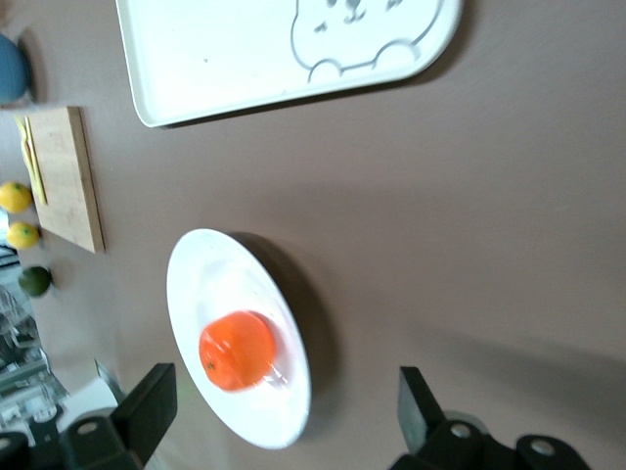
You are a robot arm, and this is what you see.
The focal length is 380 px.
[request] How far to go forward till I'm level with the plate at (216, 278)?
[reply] Along the tool axis, the plate at (216, 278) sits beyond the tool tip by 23.6 cm.
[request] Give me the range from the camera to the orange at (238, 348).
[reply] The orange at (238, 348) sits 33.0 cm from the camera.
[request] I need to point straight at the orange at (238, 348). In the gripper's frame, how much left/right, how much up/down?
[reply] To line the gripper up with the orange at (238, 348) in its own frame, it should move 5.5 cm left and 5.7 cm down.
